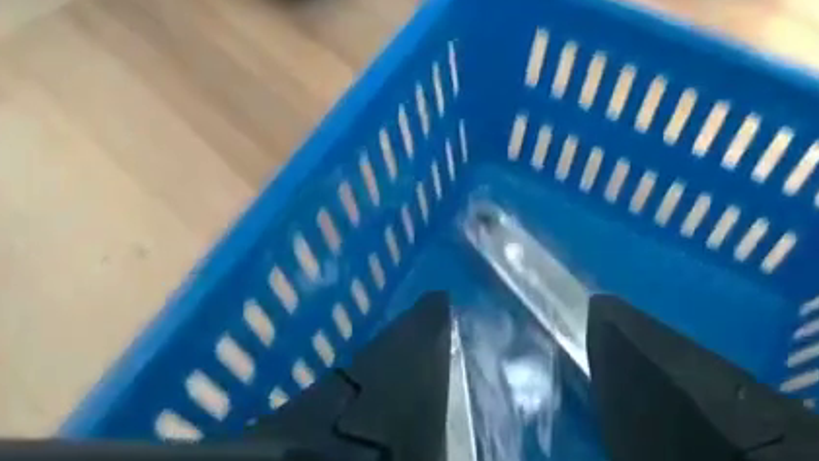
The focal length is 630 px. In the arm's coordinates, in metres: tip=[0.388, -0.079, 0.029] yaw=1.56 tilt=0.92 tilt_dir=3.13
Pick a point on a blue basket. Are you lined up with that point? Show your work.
Blue basket: pixel (732, 164)
Going straight down, the gripper lands at: (517, 374)
Error right in the image ≈ 0.049 m
Error up in the image ≈ 0.043 m
Image right, in the arm's axes = (cos(yaw), sin(yaw)) = (cos(1.56), sin(1.56)) = (0.011, 1.000)
Image up, in the arm's axes = (-sin(yaw), cos(yaw)) = (-1.000, 0.011)
Move = error right · image right + error up · image up = 0.049 · (0.011, 1.000) + 0.043 · (-1.000, 0.011) = (-0.042, 0.049) m
Goal = tip + move = (0.388, -0.079) + (-0.042, 0.049) = (0.346, -0.030) m
Distance to move = √((-0.042)² + 0.049²) = 0.065 m
Lined up (within 0.02 m)? 0.065 ≥ 0.02, so no
